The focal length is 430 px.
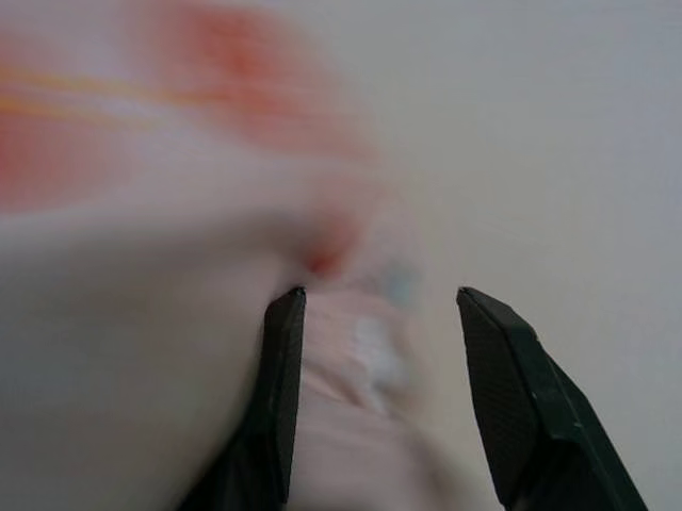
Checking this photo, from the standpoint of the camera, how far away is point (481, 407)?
0.091 meters

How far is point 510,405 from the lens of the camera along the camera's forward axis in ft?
0.252

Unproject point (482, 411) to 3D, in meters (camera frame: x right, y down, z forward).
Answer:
(0.030, 0.034, 0.091)

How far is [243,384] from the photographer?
0.075 m

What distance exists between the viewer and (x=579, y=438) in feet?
0.213

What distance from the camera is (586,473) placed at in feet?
0.205

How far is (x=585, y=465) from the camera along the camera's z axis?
6.3 centimetres

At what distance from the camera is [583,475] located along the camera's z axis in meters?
0.063

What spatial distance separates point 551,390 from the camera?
2.82 inches

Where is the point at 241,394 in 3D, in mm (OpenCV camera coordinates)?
(-17, 25, 73)

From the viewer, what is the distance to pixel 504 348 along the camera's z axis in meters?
0.081

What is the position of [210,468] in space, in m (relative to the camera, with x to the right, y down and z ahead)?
(-0.019, 0.032, 0.063)
